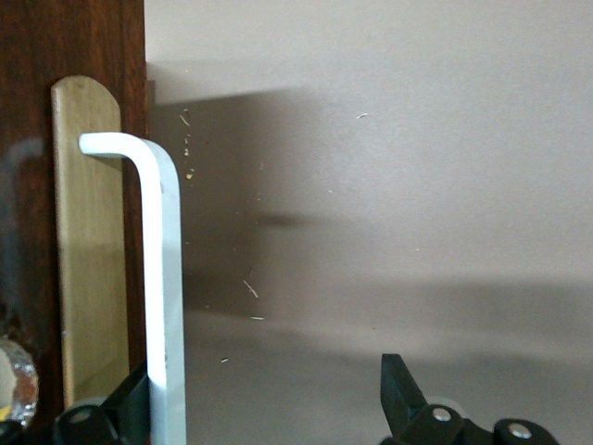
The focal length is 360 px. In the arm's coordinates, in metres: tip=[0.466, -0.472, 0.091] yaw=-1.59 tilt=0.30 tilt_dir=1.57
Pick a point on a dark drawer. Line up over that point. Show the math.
Dark drawer: at (37, 55)
Spot straight below the gripper: (325, 299)
Offset right in the image ~ -0.066 m
Offset up in the image ~ 0.127 m
Image right, in the arm's axes = (cos(yaw), sin(yaw)) = (cos(-1.59), sin(-1.59)) = (-0.019, -1.000)
Image up, in the arm's axes = (-sin(yaw), cos(yaw)) = (1.000, -0.019)
Move = offset right * image right + offset up * image up = -0.066 * (-0.019, -1.000) + 0.127 * (1.000, -0.019) = (0.128, 0.064) m
New position = tip + move = (0.466, -0.472) + (0.128, 0.064) = (0.594, -0.408) m
Length of the move = sqrt(0.128**2 + 0.064**2) = 0.143 m
Lined up to begin with (within 0.02 m)? 0.143 >= 0.02, so no
